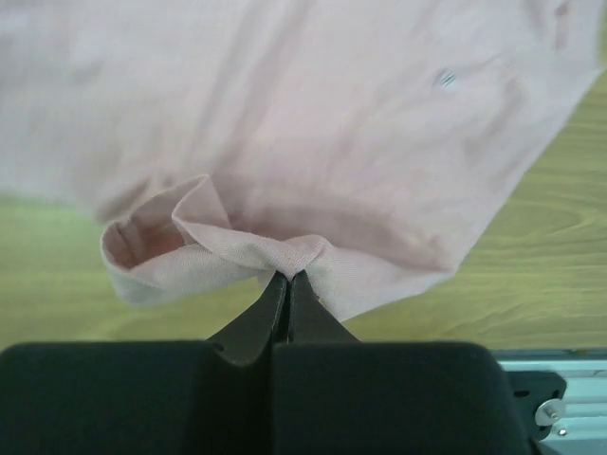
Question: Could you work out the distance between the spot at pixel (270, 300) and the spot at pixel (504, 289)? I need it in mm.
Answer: Close to 244 mm.

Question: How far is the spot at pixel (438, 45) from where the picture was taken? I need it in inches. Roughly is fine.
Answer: Roughly 9 in.

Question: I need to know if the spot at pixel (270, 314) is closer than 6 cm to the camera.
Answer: no

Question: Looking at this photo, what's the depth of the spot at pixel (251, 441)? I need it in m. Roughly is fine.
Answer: That's 0.06 m.

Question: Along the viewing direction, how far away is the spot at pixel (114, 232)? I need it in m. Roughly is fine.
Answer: Approximately 0.21 m.

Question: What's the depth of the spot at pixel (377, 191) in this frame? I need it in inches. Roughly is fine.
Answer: The spot at pixel (377, 191) sits about 10 in away.

